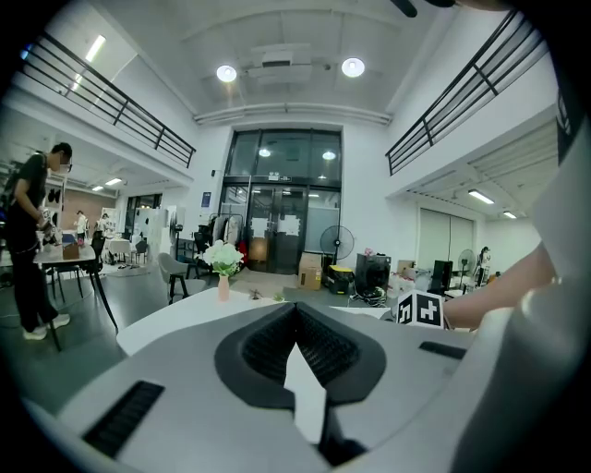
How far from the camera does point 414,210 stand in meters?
3.570

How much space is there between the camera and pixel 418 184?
2.473 metres

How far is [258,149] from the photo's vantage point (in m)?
4.315

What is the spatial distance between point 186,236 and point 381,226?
6125 mm

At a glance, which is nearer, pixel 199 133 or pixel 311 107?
pixel 311 107

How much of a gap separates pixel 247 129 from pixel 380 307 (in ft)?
21.561

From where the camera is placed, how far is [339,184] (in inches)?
157.37

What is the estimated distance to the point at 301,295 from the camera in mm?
2763

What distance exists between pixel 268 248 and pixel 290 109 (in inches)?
178.80

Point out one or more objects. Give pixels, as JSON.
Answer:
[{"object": "person", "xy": [28, 241]}]

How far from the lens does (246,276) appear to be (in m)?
3.529

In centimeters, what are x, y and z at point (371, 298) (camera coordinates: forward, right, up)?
(245.7, 155.9, -128.8)

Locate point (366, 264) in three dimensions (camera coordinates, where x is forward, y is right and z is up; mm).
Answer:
(2860, 1595, -661)

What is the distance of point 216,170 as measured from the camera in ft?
13.134

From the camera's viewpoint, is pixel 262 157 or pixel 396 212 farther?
pixel 262 157

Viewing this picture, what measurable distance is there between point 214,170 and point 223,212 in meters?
1.418

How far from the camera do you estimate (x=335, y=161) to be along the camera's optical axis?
4.121 m

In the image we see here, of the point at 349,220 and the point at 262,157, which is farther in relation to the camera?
the point at 262,157
